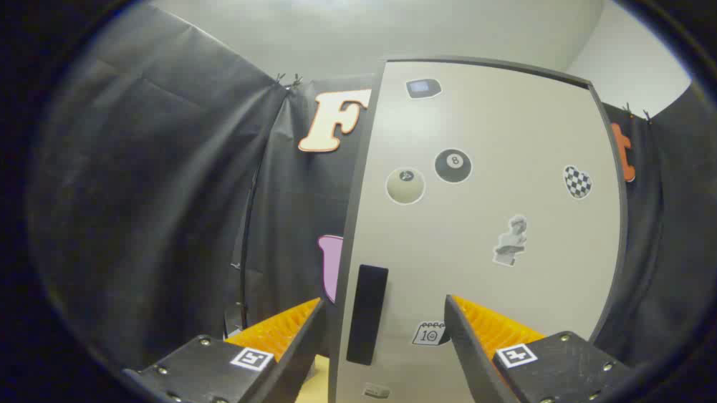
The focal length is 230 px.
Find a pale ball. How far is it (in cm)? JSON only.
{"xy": [405, 185], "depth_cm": 25.4}
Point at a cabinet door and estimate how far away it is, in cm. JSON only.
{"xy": [483, 242], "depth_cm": 22.6}
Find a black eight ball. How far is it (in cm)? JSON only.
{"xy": [453, 165], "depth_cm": 24.7}
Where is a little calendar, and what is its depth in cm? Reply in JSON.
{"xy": [430, 333], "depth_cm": 21.6}
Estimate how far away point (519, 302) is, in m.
0.20
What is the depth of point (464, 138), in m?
0.25
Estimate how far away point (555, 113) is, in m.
0.23
